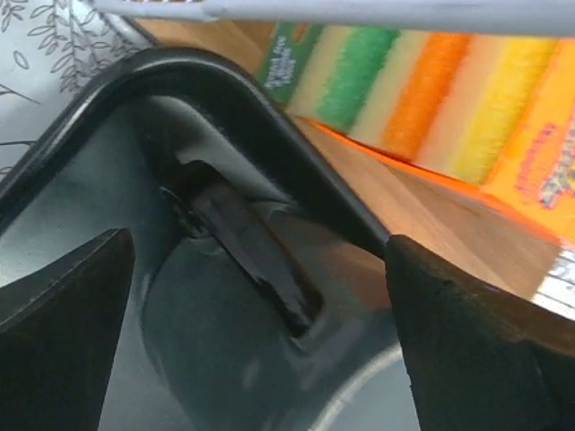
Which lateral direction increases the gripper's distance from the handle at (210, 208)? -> Right.
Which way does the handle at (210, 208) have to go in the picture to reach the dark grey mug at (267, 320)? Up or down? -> Down.
